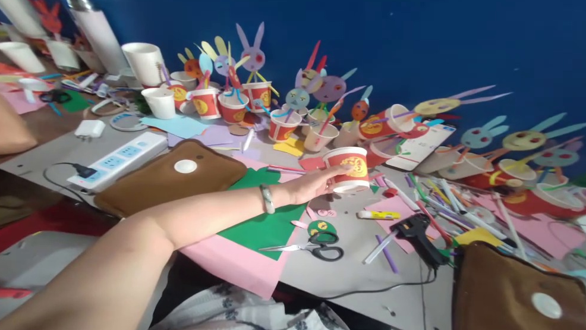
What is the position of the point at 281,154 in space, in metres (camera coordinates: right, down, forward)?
(-0.031, -0.032, 0.473)

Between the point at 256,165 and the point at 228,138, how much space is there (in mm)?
129

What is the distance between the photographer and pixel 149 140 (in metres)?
0.361

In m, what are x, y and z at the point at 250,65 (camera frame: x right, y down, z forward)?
(-0.100, -0.299, 0.449)

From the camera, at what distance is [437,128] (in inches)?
19.34

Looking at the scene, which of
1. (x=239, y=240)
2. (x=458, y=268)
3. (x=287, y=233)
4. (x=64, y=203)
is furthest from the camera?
(x=64, y=203)

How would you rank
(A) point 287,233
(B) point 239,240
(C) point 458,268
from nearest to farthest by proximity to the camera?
(B) point 239,240 < (A) point 287,233 < (C) point 458,268

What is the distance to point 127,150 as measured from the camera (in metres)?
0.332

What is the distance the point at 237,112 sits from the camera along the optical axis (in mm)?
476

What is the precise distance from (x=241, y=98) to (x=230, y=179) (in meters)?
0.269

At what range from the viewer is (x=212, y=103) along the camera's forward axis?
449 mm

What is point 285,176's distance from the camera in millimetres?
420

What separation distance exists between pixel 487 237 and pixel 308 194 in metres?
0.382

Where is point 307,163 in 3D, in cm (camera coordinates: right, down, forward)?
(3.3, -0.4, 47.9)

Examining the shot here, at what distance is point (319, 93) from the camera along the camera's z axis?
45.7cm

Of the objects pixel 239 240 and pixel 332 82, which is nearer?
pixel 239 240

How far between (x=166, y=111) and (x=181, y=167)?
245 mm

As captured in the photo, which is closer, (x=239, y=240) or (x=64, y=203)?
(x=239, y=240)

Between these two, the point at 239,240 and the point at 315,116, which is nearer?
the point at 239,240

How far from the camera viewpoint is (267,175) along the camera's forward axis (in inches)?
16.12

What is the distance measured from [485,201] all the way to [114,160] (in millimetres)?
832

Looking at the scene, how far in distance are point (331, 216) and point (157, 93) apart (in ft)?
1.749

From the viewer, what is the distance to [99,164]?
0.294 meters
